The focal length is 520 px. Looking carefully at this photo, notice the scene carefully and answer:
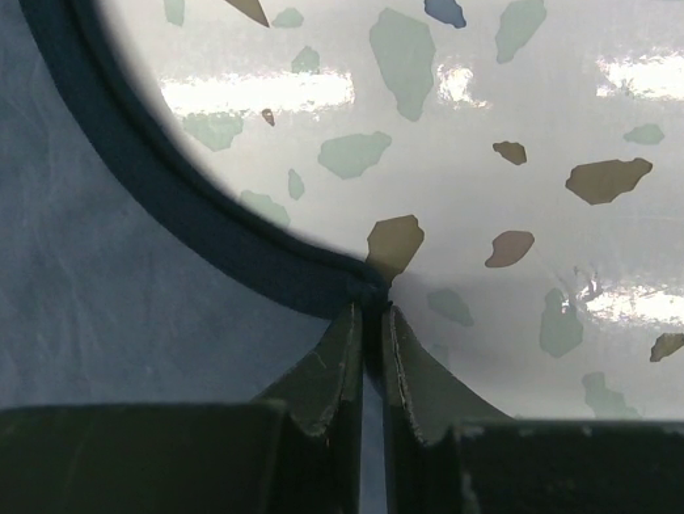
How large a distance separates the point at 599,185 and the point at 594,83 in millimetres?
24

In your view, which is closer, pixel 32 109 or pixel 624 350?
pixel 624 350

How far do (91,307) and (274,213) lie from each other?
79 millimetres

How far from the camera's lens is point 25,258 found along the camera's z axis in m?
0.184

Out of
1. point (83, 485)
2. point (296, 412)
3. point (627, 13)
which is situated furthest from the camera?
point (627, 13)

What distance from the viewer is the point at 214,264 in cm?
16.4

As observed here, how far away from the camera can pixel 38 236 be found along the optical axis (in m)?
0.179

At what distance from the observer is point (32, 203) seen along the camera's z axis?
0.176 meters

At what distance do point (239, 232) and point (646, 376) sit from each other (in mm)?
122

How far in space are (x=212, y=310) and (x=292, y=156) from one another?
0.190 feet

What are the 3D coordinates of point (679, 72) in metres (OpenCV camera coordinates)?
(0.076, -0.042, 0.110)

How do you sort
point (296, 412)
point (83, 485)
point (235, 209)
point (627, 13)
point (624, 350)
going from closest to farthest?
point (83, 485) → point (296, 412) → point (627, 13) → point (624, 350) → point (235, 209)

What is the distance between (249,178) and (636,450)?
5.29 inches

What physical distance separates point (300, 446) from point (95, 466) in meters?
0.016

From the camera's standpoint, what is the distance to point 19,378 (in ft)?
0.666

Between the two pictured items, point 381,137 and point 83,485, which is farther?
point 381,137

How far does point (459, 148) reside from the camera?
0.430 ft

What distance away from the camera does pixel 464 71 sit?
4.91 inches

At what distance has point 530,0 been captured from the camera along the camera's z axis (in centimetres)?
11.6

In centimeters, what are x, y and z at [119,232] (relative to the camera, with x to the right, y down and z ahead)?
(-7.1, -0.8, 17.0)

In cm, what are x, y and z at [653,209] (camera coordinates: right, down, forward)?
(7.6, -1.2, 12.0)

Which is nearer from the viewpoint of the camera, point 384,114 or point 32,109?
point 384,114

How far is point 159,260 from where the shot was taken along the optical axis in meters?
0.169
